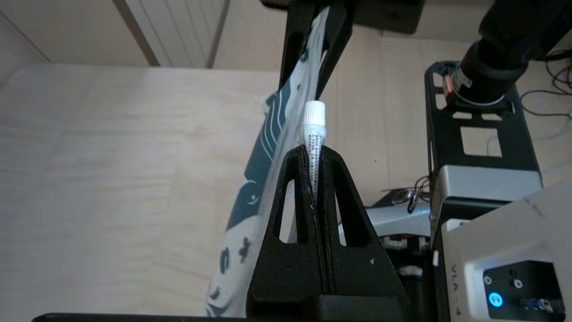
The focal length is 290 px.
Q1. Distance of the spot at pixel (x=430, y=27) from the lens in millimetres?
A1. About 1314 millimetres.

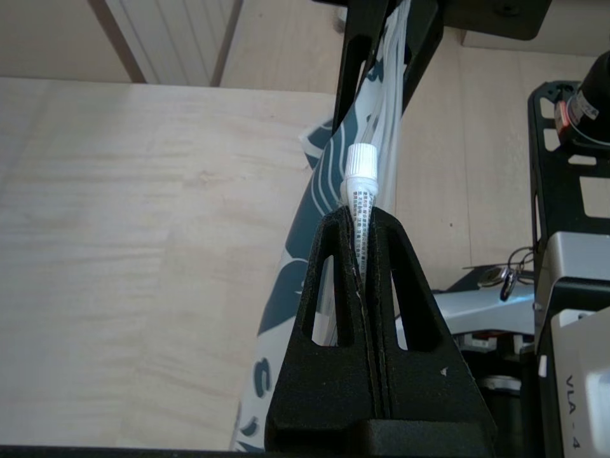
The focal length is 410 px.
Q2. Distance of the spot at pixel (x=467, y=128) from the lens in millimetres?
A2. About 1218 millimetres.

